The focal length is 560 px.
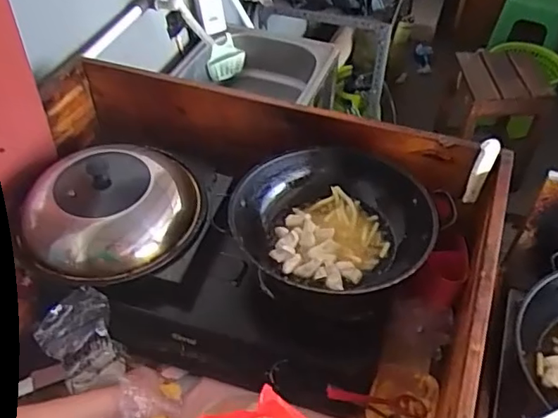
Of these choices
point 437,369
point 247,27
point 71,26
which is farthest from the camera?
point 247,27

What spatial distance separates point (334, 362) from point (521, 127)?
1.848m

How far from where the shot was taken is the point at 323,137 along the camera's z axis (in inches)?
39.87

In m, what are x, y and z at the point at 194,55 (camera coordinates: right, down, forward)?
(-0.268, -0.491, 1.781)

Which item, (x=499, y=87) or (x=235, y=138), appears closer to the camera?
(x=235, y=138)

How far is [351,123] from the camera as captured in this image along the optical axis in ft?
3.203

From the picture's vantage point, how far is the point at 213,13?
1.787 meters

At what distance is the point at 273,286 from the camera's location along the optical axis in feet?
2.937

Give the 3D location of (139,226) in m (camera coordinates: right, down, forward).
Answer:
(-0.233, 0.029, 0.930)

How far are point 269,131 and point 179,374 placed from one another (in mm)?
470

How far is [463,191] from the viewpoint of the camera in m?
0.915

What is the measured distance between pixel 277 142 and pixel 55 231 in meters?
0.436

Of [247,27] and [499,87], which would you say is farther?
[499,87]

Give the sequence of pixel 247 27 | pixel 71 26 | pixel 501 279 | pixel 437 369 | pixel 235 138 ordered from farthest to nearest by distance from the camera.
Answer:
1. pixel 247 27
2. pixel 71 26
3. pixel 235 138
4. pixel 501 279
5. pixel 437 369

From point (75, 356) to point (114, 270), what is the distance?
14.0 centimetres

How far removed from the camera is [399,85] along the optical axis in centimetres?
281.1

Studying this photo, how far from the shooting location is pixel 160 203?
1.001 meters

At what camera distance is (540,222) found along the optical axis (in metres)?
0.867

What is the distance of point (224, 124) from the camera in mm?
1098

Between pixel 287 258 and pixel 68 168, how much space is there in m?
0.415

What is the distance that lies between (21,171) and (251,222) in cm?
45.1

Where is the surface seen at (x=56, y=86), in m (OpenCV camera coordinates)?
(-0.443, -0.244, 1.114)

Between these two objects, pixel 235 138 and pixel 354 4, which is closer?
pixel 235 138
